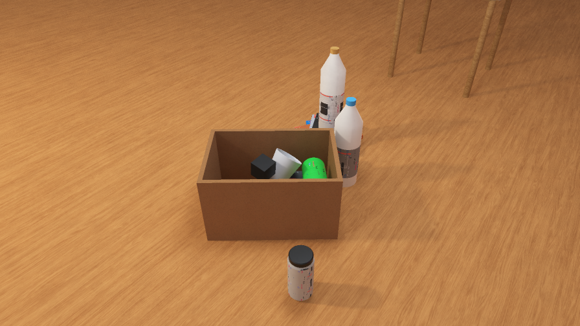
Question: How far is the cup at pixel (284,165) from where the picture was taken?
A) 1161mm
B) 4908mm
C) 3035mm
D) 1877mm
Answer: A

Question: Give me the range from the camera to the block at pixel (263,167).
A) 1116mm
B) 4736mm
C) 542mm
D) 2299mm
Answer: A

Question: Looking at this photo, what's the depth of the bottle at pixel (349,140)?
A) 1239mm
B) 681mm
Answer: A

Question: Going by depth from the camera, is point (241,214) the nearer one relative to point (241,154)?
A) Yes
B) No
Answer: A

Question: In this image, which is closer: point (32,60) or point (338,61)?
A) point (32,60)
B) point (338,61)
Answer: B

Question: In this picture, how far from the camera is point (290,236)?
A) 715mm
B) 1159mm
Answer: B

